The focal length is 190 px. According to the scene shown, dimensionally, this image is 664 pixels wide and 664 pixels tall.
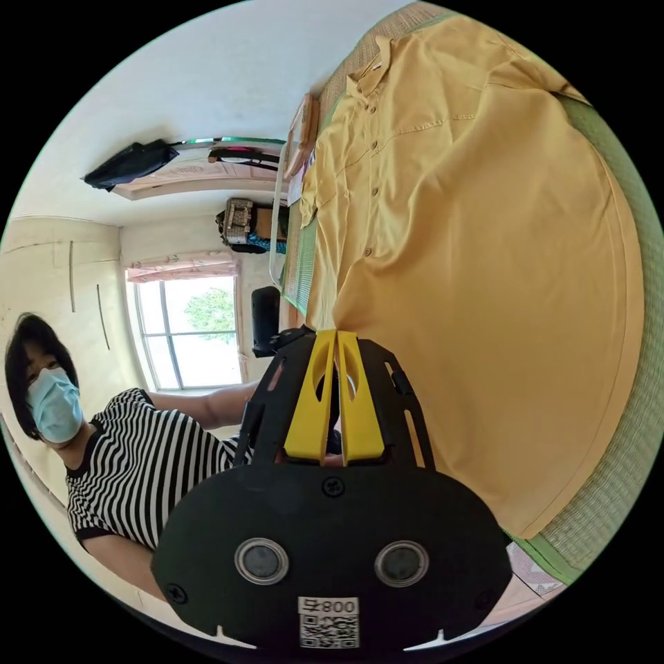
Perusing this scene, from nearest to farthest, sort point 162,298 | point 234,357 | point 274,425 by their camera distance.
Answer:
point 274,425
point 162,298
point 234,357

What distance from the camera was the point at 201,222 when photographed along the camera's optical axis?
1.933 metres

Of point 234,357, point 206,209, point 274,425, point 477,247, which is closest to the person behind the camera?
point 274,425

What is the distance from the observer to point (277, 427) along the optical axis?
0.064 metres

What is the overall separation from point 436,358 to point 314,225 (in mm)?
507

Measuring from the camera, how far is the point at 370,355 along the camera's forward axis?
0.318 ft

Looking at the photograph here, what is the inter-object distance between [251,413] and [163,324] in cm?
357.9

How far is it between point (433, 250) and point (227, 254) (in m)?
2.796

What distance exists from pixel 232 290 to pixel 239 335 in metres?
0.706

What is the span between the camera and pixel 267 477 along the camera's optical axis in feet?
0.148

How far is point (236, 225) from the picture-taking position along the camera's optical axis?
65.61 inches

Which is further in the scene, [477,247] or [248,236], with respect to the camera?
[248,236]

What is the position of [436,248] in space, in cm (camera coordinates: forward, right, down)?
(14.8, 9.0, -7.9)

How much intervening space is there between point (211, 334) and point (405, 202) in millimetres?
3308

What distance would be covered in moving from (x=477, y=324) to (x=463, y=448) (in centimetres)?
9.9

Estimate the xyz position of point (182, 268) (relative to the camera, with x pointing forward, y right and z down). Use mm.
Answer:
(2082, -2106, -959)

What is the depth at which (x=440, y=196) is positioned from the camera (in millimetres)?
132

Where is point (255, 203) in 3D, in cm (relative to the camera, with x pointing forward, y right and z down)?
(173.9, -87.8, -148.9)

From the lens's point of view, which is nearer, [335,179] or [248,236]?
[335,179]

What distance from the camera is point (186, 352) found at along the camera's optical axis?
2718mm

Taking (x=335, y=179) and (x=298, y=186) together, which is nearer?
(x=335, y=179)

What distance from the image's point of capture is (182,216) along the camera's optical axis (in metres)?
1.768

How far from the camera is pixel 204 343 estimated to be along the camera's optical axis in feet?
9.084
